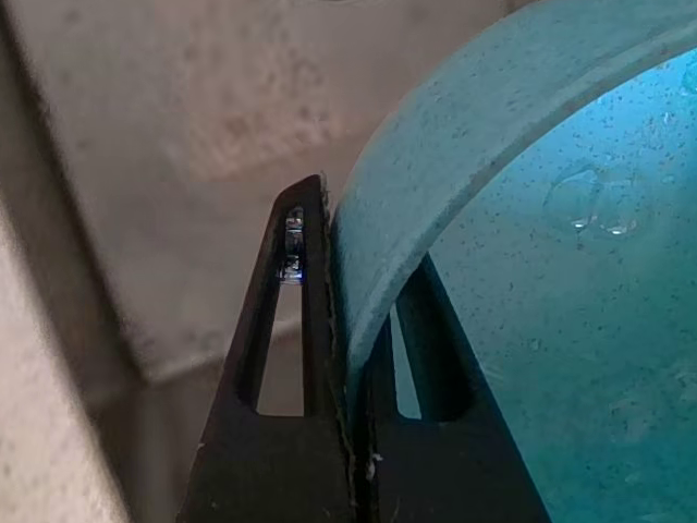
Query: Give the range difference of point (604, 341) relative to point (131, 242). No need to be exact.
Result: Roughly -30 cm.
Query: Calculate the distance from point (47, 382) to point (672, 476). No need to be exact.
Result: About 21 cm, straight-line.
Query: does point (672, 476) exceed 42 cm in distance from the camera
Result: nope
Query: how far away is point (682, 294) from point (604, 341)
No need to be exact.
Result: Close to 2 cm.
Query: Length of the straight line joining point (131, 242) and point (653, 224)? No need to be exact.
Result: About 38 cm apart.
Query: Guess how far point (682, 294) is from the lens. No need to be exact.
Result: Maybe 18 cm.
